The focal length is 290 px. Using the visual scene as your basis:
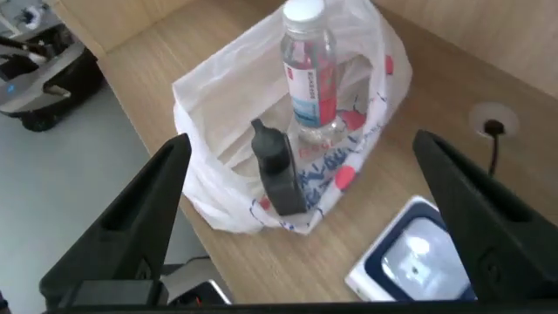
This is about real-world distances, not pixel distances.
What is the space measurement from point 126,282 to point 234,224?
292 mm

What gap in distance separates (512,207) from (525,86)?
1.445 feet

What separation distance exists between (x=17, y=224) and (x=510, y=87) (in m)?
1.732

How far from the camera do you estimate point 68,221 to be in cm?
121.6

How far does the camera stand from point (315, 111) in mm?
341

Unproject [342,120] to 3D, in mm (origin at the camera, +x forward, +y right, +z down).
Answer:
(412, 93, -49)

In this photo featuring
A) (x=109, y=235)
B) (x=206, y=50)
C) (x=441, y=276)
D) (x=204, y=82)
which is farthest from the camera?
(x=206, y=50)

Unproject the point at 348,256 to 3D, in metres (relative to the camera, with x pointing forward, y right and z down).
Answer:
(0.327, 0.081, 0.117)

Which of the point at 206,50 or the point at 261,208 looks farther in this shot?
the point at 206,50

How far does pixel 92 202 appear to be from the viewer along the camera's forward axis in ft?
4.091

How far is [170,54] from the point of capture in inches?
21.64

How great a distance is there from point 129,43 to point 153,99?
18.8 centimetres

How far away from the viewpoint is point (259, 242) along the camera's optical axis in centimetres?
35.0

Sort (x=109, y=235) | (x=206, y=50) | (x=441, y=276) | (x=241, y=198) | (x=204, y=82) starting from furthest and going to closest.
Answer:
(x=206, y=50) → (x=204, y=82) → (x=241, y=198) → (x=441, y=276) → (x=109, y=235)

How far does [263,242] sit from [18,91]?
60.67 inches

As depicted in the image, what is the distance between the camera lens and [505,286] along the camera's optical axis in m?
0.072

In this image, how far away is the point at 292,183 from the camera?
28.8 cm

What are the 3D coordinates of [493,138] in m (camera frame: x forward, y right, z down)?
(0.373, 0.283, -0.022)

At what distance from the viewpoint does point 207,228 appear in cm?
36.9

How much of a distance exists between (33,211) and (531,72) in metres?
1.713

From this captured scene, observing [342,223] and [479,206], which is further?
[342,223]

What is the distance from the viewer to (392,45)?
0.344 metres

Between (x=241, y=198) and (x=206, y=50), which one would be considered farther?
(x=206, y=50)
